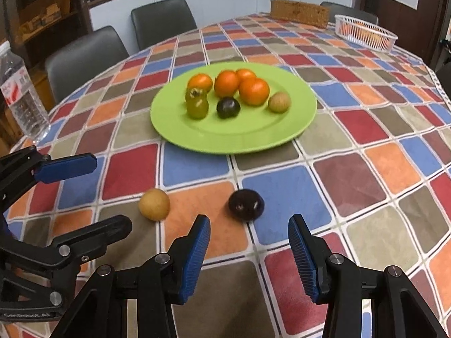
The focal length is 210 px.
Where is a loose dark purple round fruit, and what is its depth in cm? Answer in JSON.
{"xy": [246, 204], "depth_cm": 15.6}
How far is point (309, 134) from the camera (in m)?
0.239
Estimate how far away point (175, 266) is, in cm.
7.5
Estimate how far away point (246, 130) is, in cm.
23.5
